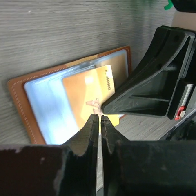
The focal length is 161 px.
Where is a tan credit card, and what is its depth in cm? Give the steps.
Location: (86, 92)
Edge pixels: (70, 104), (114, 90)
Apparent span = sqrt((114 - 70)**2 + (104 - 90)**2) = 46 px
Physical span ~ 5.4 cm
Depth = focal length * physical span / apparent span = 161 * 5.4 / 46 = 18.9 cm
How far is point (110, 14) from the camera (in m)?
0.200
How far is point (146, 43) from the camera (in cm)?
25.8
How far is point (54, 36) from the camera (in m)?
0.161
